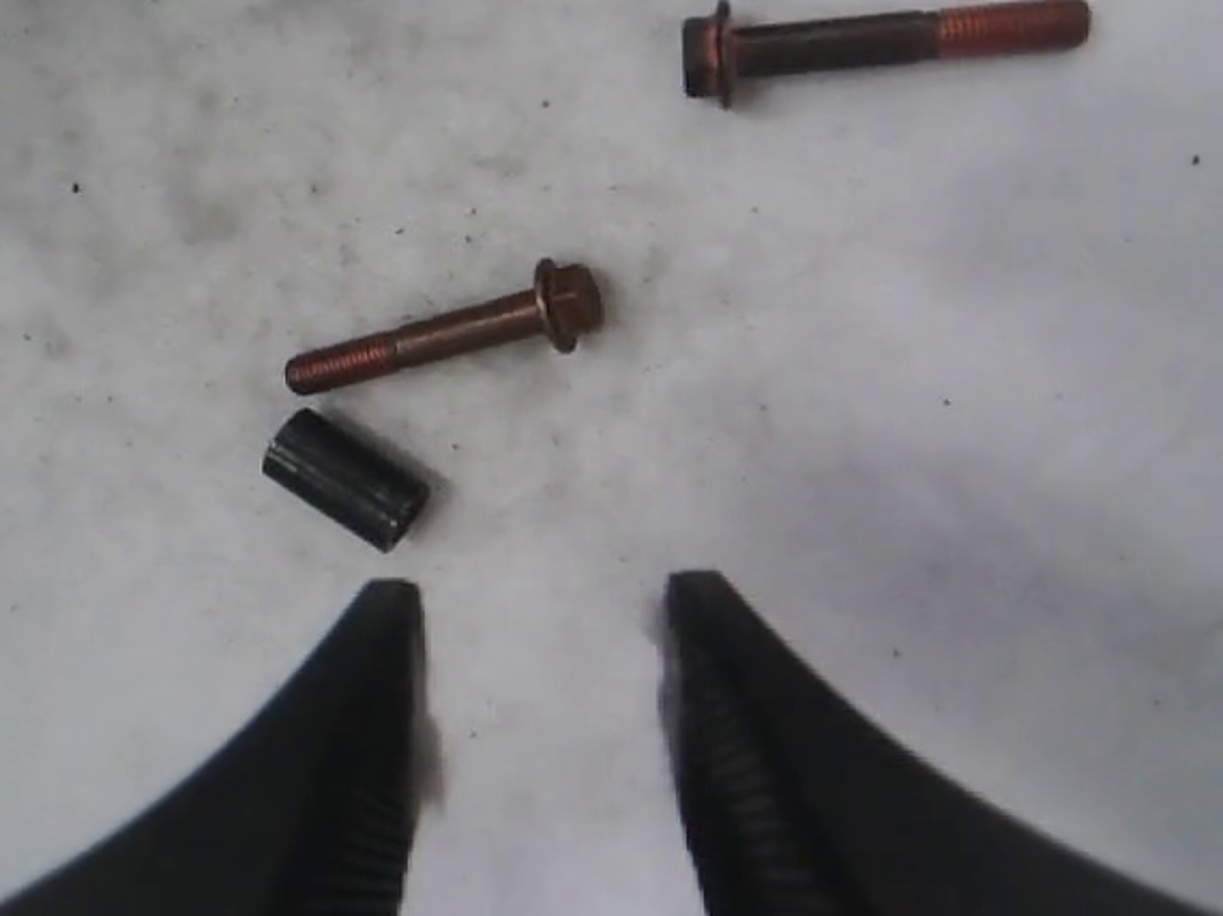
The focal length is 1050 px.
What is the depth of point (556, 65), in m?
0.23
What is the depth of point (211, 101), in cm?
24.3
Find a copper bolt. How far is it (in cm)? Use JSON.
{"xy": [724, 52], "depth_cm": 20.2}
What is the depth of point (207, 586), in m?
0.26
